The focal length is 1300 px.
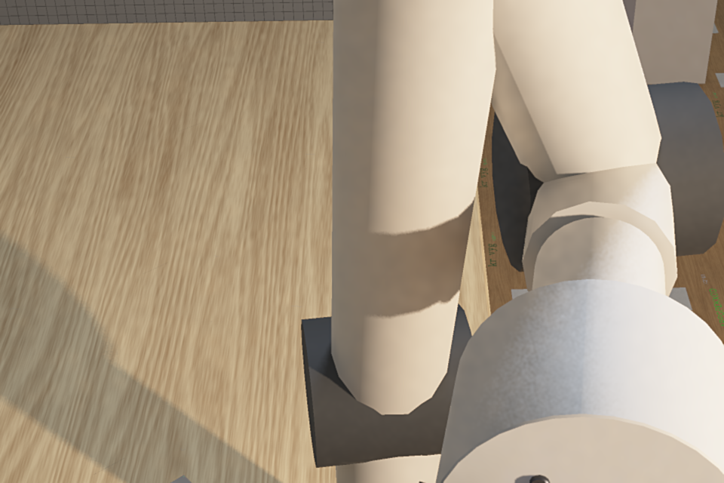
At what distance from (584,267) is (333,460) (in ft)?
0.677

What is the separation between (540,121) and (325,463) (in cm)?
21.4

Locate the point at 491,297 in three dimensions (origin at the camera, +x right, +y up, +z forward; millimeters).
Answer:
(202, -88, 2021)

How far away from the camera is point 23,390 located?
2.685ft

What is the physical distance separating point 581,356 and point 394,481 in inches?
10.93

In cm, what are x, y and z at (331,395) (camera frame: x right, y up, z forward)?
(-1.3, -6.5, 54.6)

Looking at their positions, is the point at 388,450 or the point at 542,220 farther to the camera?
the point at 388,450

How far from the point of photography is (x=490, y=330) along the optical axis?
0.351 metres

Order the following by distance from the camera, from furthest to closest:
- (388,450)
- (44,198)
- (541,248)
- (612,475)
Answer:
(44,198)
(388,450)
(541,248)
(612,475)

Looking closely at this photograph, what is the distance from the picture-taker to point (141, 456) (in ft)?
2.522

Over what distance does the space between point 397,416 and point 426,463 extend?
4.4 cm

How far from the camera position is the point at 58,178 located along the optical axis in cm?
101.7

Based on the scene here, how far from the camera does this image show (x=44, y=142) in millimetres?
1061

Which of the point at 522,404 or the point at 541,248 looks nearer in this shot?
the point at 522,404

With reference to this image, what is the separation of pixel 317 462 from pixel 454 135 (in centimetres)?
21.3

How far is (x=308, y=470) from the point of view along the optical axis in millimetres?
757

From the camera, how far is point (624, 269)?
1.284ft

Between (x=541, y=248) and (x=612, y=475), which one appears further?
(x=541, y=248)

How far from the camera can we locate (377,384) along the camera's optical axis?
528 millimetres

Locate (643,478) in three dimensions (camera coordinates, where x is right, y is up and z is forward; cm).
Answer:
(6.6, -5.5, 30.2)

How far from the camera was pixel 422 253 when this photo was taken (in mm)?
446

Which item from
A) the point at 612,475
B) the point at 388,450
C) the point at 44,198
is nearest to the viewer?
the point at 612,475

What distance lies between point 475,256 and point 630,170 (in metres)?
0.482
